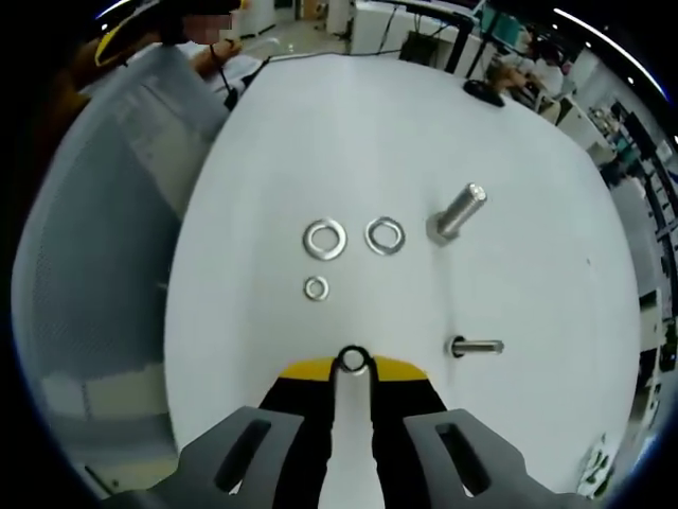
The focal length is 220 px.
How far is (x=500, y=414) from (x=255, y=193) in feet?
1.069

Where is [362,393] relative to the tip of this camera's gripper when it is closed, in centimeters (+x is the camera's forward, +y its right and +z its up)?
(2.3, 0.9, -3.9)

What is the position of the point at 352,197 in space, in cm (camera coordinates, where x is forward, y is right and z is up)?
(20.2, 0.6, 5.7)

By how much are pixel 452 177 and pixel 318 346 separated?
22.2 centimetres

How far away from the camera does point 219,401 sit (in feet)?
0.443

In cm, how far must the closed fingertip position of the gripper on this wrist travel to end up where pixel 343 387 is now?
4.1

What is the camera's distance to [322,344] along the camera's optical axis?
15.9 centimetres

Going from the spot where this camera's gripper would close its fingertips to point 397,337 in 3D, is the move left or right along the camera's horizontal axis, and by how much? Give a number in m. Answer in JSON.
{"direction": "right", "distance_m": 0.036}

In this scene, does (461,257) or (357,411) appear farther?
(461,257)

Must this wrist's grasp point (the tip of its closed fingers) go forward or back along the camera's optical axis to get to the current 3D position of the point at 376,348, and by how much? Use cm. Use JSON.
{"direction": "forward", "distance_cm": 3.5}

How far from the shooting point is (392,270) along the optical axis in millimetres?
181

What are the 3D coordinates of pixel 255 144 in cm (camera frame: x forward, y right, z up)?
(22.1, -10.3, 13.3)

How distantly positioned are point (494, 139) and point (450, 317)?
0.992 ft

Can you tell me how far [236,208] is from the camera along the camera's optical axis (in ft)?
0.628

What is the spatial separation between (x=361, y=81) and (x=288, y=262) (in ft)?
1.076

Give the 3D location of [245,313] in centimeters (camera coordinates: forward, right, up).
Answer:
(16.2, -7.9, -4.2)

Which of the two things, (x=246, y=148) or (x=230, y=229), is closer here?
(x=230, y=229)

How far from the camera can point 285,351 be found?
0.509ft

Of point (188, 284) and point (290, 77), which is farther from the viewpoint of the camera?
point (290, 77)

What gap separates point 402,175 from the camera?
0.216 m

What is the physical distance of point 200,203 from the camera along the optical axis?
192 millimetres

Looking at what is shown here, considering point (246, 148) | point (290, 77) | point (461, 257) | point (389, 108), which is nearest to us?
point (461, 257)

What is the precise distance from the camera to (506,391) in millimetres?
150

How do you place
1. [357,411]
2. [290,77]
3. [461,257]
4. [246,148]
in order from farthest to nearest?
[290,77]
[246,148]
[461,257]
[357,411]

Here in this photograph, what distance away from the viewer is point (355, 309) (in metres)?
0.170

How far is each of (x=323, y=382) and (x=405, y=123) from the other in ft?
0.973

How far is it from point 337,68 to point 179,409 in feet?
1.763
